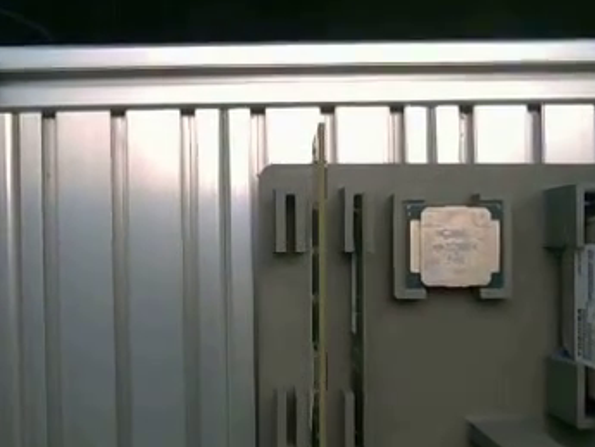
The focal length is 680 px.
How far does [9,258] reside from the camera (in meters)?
0.381

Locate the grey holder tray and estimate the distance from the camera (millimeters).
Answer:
(445, 413), 381 millimeters

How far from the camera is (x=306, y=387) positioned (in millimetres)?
376

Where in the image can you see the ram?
(319,308)

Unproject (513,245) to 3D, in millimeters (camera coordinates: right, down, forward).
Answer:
(121, 13, 387)

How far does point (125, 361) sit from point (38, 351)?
0.050 metres

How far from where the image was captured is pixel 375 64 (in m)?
0.396

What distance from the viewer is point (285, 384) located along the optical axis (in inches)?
14.89

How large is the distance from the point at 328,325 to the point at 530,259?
0.120 meters

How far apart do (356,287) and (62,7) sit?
3.443ft

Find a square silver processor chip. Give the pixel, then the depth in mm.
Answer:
[457,247], 372 mm

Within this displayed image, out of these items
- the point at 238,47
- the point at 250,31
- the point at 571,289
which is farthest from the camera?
the point at 250,31

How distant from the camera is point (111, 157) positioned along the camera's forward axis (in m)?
0.387

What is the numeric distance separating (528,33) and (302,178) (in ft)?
3.299

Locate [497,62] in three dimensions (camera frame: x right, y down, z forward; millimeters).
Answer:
(115, -92, 400)

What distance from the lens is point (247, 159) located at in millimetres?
390

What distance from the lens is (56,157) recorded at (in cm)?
38.7

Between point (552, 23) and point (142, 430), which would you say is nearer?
point (142, 430)

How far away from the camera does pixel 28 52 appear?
385mm

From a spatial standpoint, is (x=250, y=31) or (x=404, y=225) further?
(x=250, y=31)
